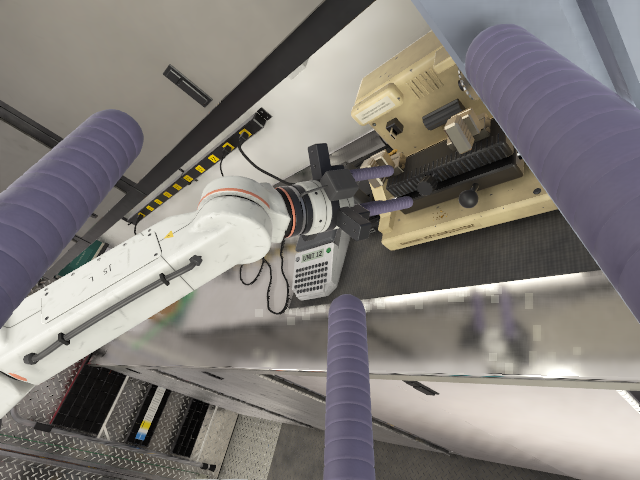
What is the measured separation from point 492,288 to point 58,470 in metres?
2.315

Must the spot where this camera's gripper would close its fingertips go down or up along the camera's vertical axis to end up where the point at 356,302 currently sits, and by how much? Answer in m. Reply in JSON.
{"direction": "down", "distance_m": 0.049}

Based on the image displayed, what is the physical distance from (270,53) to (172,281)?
323 millimetres

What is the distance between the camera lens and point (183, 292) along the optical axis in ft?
1.375

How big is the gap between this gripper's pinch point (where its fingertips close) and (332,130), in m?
0.913

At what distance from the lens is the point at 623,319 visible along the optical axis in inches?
16.51

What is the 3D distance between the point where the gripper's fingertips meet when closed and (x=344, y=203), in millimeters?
344

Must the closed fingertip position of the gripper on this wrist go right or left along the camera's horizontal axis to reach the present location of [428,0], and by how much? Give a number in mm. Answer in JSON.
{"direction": "right", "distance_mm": 32}

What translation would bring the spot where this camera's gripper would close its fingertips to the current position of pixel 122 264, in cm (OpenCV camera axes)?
(-20.4, 4.7, 25.9)

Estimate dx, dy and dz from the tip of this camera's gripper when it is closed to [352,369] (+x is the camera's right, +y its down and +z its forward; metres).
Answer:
(0.014, 0.070, 0.006)

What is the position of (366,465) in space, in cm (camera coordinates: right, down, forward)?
(1.5, 7.2, 12.2)

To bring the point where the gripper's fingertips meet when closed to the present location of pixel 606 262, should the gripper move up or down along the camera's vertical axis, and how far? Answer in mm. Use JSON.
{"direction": "down", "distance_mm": 24}

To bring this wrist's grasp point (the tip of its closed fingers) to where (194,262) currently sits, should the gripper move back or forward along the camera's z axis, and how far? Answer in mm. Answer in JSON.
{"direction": "forward", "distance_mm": 255}

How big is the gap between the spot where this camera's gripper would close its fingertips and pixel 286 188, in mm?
324

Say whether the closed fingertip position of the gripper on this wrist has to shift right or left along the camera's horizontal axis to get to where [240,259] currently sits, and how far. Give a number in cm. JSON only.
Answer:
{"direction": "left", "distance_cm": 8.8}

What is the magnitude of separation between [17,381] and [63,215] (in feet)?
1.350

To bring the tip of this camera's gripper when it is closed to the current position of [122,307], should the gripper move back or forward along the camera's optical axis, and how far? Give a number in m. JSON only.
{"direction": "forward", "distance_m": 0.252}

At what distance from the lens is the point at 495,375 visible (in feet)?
1.596

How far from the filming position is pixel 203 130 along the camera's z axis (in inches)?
26.98

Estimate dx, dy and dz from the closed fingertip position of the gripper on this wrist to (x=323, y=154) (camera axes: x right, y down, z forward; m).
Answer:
(0.006, -0.088, 0.352)
